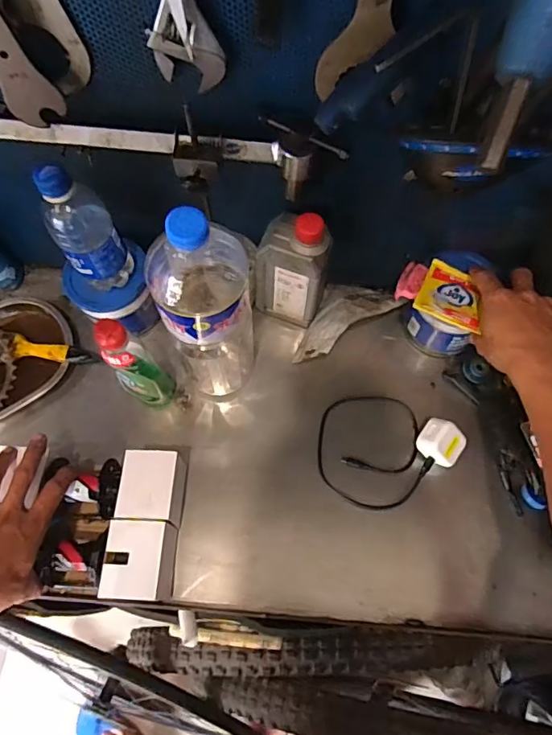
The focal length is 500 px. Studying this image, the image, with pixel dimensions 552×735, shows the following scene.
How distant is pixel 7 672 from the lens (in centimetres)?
136.0

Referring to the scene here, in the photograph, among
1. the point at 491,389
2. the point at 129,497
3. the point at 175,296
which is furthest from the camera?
the point at 491,389

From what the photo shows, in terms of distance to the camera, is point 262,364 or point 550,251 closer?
point 550,251

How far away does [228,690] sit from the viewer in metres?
0.738

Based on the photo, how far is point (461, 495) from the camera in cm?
58.2

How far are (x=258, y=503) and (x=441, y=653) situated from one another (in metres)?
0.374

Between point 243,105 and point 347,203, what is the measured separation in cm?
17.0

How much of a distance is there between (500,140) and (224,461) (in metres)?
0.483

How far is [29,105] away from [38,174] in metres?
0.056

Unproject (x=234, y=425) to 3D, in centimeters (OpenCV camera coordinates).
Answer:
(-5.2, 7.4, 62.8)

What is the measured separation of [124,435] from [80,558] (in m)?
0.158

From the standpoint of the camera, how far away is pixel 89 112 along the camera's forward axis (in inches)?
17.86

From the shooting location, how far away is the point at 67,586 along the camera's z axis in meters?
0.528

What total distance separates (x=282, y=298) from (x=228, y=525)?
283mm

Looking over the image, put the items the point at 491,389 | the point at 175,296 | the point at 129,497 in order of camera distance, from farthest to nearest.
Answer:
the point at 491,389
the point at 129,497
the point at 175,296

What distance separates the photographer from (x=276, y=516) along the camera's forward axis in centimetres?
58.2

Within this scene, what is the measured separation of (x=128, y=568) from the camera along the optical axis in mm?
486

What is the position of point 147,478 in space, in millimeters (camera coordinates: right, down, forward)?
(-134, 115, 517)

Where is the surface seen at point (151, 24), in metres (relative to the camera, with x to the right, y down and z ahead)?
(-0.097, -0.268, 0.388)

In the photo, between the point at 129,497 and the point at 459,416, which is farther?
the point at 459,416

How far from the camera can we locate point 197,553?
0.560 metres

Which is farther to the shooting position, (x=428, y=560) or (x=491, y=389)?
(x=491, y=389)

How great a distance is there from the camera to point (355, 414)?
0.618 meters
